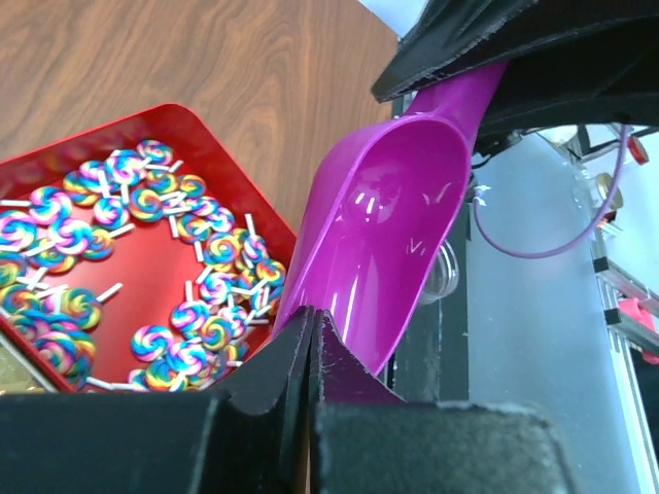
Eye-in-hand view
1. Camera distance of the surface at (538, 363)? Tell me briefly.
I'd say 22.1 inches.
2. Camera distance of the surface at (317, 210)? Tell me briefly.
I'd say 5.4 inches.
3. Camera distance of the surface at (416, 384)? Tell me briefly.
I'd say 16.5 inches.
4. Camera distance of the surface at (463, 75)? Tell me briefly.
I'd say 5.7 inches.
5. Camera distance of the surface at (343, 288)? Tell me briefly.
I'd say 6.5 inches.
6. Camera distance of the surface at (194, 372)? Tell me briefly.
I'd say 10.7 inches.
7. the depth at the surface at (240, 182)? Tell me briefly.
12.9 inches from the camera.
